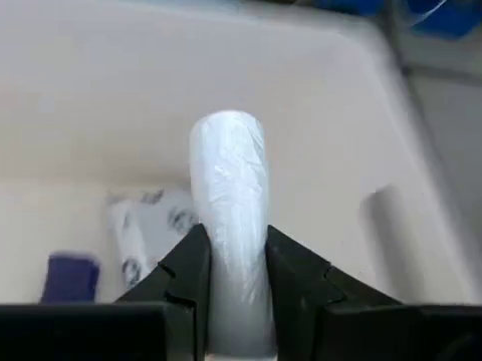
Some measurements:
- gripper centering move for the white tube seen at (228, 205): left: 3 millimetres; up: 16 millimetres
